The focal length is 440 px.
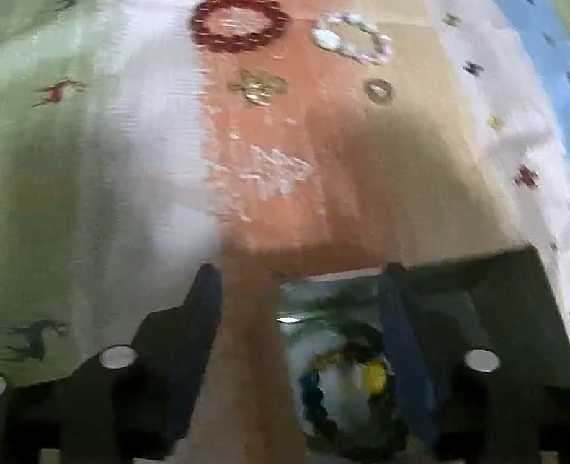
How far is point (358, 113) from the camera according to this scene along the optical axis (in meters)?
0.301

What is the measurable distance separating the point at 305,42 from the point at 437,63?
0.379 feet

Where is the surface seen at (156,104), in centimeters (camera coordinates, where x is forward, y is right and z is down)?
(27.2, -8.5, -8.1)

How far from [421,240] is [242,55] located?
7.10 inches

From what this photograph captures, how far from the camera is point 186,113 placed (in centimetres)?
27.4

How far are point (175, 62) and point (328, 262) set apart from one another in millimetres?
174

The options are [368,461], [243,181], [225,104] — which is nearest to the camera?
[368,461]

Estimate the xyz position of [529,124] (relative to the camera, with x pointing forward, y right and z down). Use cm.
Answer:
(32.9, 20.9, -8.6)

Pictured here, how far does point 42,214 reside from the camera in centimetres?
22.5

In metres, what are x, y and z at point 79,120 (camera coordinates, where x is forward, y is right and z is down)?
(0.255, -0.132, -0.067)

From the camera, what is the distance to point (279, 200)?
0.260m

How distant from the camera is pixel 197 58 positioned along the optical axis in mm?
294

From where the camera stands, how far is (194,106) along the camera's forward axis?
0.278m

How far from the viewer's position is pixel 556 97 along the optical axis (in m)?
0.353

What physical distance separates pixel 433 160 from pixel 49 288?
0.258m

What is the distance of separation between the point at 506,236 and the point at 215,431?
223 millimetres

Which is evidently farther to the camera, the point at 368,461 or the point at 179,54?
the point at 179,54

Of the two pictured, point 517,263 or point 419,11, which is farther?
point 419,11

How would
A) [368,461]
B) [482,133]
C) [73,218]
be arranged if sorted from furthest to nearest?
[482,133], [73,218], [368,461]

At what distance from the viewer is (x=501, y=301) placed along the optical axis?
22.6cm

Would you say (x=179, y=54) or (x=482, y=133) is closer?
(x=179, y=54)

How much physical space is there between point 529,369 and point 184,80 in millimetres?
279

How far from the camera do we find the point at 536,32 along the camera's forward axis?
1.273 ft
